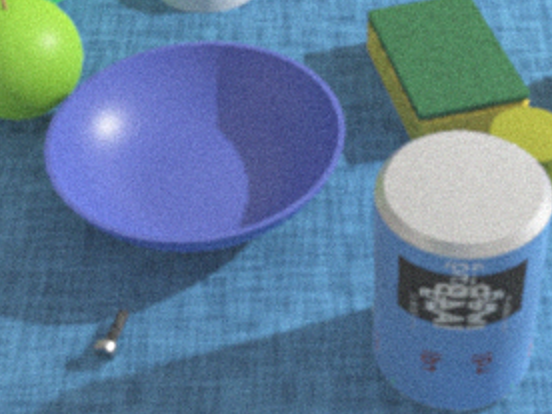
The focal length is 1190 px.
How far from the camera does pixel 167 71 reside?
682 millimetres

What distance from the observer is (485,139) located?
508 mm

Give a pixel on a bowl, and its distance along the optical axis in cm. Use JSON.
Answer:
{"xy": [195, 145], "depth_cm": 67.2}

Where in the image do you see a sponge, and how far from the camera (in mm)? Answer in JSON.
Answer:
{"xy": [443, 67], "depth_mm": 668}

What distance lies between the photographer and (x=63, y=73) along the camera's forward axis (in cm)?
66.9

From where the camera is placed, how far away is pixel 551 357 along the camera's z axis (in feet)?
1.841

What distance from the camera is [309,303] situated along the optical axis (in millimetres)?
593
